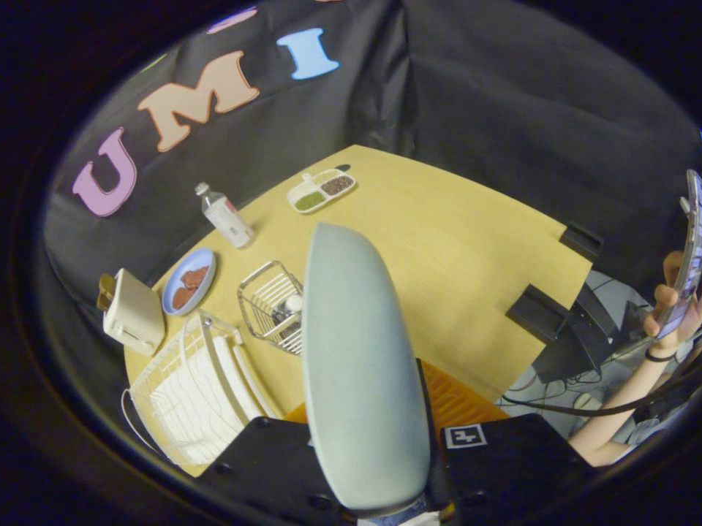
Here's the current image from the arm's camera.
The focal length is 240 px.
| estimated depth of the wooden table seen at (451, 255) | 362 mm |
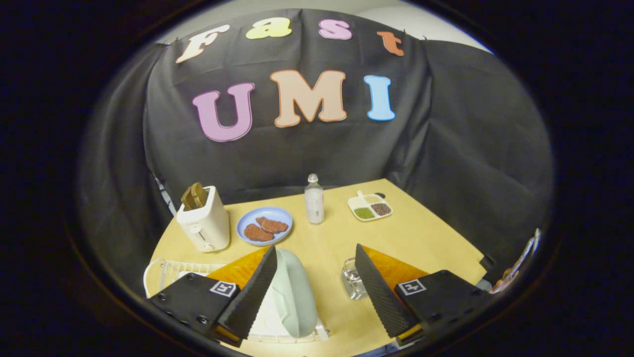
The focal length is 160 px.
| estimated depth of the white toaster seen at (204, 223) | 352 mm |
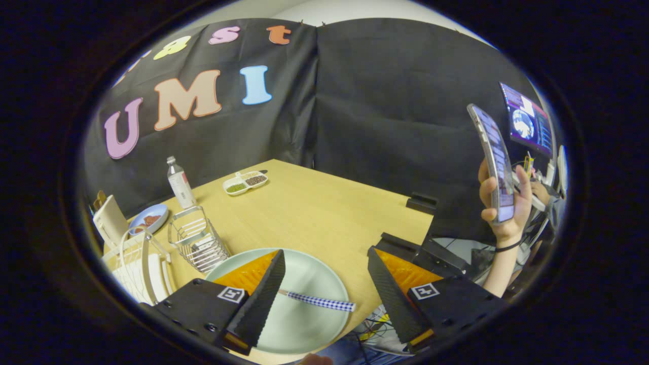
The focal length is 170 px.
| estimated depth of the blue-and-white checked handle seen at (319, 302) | 164 mm |
